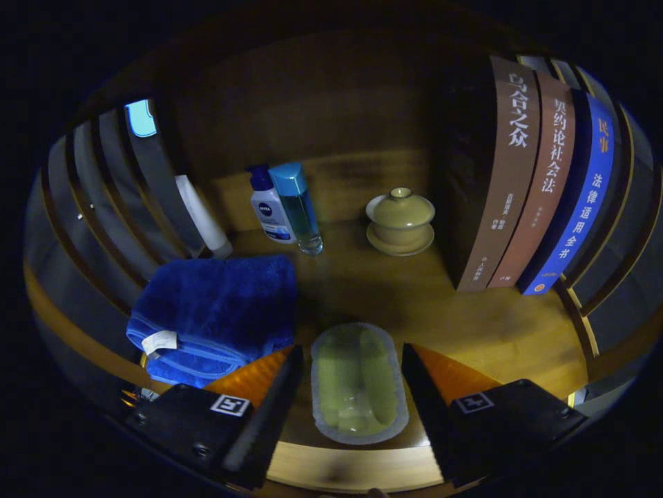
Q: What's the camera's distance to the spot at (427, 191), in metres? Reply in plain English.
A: The z-distance from the camera to the spot at (427, 191) is 0.299 m.
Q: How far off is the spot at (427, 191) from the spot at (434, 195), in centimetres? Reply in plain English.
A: Between the spot at (434, 195) and the spot at (427, 191), the distance is 1.3 cm.
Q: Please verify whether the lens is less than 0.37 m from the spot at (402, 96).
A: Yes
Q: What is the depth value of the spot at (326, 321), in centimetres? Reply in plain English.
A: The spot at (326, 321) sits 22.6 cm from the camera.
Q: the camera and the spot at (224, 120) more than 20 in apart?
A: No
